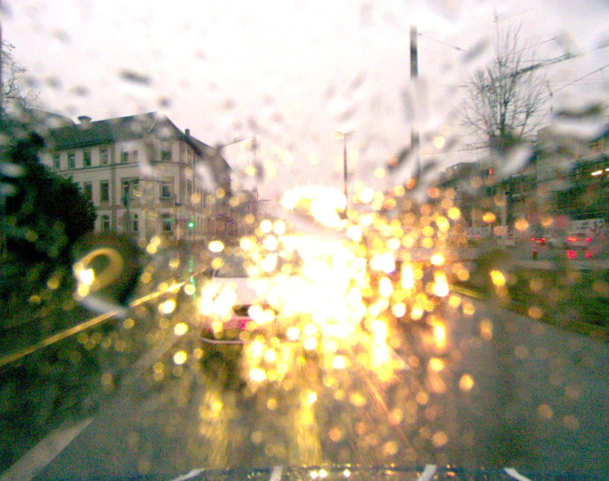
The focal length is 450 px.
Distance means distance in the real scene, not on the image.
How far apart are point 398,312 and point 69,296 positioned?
773 centimetres

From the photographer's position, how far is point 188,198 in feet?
160

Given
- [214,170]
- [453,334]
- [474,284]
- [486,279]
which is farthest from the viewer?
[214,170]

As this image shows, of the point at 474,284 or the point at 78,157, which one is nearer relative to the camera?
the point at 474,284

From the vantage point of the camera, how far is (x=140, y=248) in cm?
4669

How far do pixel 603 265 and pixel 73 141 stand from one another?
51.2 m

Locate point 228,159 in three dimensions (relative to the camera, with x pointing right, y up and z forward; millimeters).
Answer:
(-13781, 14144, 78921)

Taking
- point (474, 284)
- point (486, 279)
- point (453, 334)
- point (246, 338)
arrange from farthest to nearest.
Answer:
point (486, 279) > point (474, 284) > point (453, 334) > point (246, 338)

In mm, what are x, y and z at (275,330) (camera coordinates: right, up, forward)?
(-414, -1213, 6031)

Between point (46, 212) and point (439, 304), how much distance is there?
9.58 metres

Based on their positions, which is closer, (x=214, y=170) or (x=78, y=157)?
(x=78, y=157)

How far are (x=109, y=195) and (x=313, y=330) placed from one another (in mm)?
48256

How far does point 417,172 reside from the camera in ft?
60.4

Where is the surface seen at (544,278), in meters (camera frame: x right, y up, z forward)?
(7.29, -1.18, 14.37)

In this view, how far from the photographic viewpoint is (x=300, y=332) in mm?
6113

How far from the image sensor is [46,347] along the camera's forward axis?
266 inches

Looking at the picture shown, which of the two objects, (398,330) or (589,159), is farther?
(589,159)

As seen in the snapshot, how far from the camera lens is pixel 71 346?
23.8 ft

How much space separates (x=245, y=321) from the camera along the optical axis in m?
5.78

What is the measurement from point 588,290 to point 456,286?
313 centimetres

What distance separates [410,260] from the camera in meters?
11.6

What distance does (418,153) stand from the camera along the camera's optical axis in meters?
18.5

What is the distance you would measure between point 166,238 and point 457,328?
42.6m
